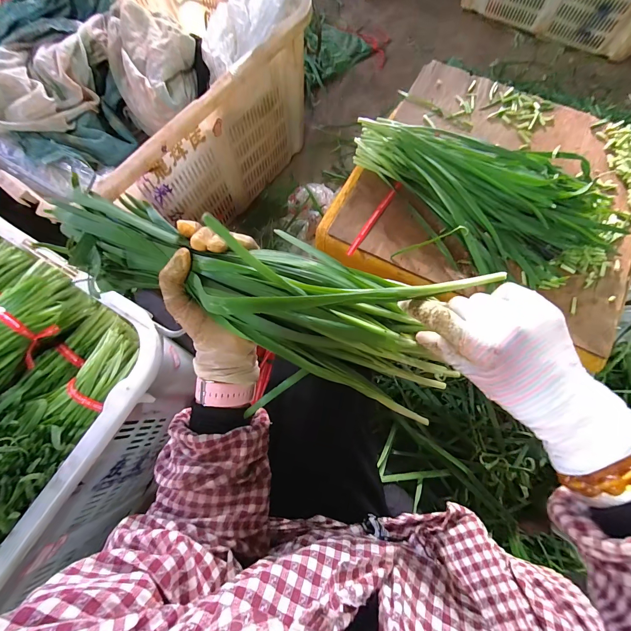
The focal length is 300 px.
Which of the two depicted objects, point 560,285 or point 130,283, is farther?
point 560,285

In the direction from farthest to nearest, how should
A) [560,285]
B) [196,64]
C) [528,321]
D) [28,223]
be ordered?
1. [196,64]
2. [28,223]
3. [560,285]
4. [528,321]

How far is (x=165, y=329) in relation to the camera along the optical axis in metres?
0.41

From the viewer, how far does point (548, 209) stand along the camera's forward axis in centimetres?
48.8

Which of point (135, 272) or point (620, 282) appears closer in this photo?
point (135, 272)

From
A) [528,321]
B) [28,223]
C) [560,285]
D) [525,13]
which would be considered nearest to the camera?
[528,321]

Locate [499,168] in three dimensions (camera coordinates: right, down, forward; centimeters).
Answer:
(30.5, -24.3, 50.5)

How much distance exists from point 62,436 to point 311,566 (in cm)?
35.2

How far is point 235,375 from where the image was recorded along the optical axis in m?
0.30

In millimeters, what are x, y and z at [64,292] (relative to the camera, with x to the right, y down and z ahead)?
(-365, -33, 443)

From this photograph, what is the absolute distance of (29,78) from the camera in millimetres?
542

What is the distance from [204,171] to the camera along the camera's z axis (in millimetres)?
650

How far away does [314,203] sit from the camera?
744 mm

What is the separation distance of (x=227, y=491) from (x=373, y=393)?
0.539 feet

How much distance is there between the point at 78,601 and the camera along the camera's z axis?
0.17m

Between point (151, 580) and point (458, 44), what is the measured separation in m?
1.50

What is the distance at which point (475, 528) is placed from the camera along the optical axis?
35.2cm

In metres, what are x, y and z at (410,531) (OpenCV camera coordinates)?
(0.105, 0.240, 0.339)

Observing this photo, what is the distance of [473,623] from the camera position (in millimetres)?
220

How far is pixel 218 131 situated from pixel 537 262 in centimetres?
63.2

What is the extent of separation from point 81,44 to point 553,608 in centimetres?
107.7

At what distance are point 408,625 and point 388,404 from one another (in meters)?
0.16

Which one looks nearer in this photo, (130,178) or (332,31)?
(130,178)
